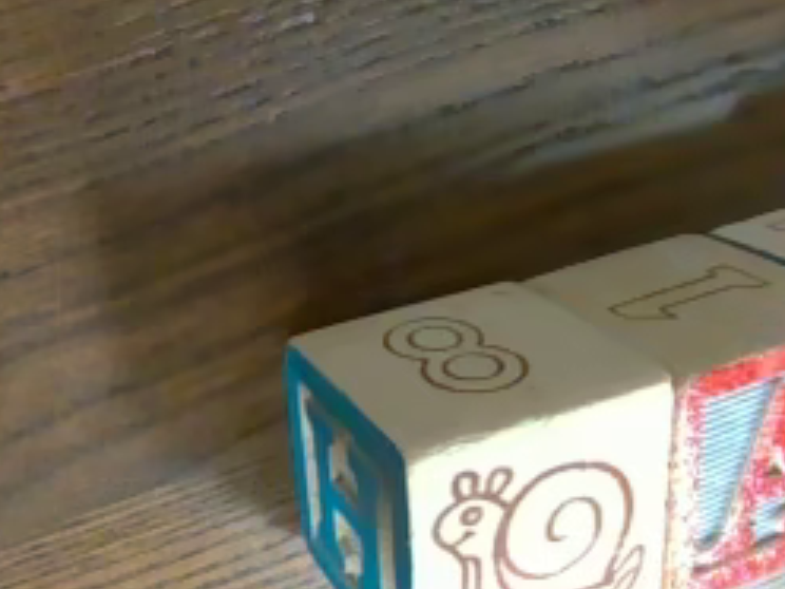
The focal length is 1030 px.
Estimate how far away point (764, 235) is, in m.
0.13
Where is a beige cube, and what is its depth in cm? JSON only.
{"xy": [479, 413], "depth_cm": 9.9}
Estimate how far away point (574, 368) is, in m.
0.10
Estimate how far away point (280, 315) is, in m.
0.12
